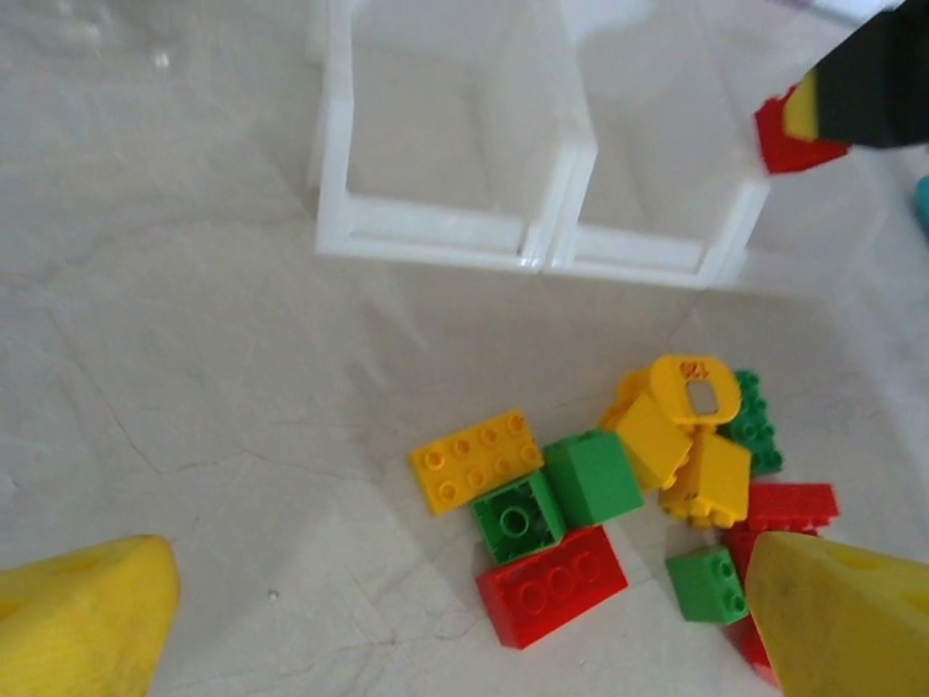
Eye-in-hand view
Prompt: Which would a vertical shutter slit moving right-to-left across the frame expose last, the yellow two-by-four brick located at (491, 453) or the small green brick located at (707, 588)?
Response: The yellow two-by-four brick.

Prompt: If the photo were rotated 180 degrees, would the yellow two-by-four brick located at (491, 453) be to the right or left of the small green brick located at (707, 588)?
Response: Right.

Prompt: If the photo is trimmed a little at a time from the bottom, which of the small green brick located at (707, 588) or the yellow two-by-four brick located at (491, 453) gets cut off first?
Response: The small green brick.

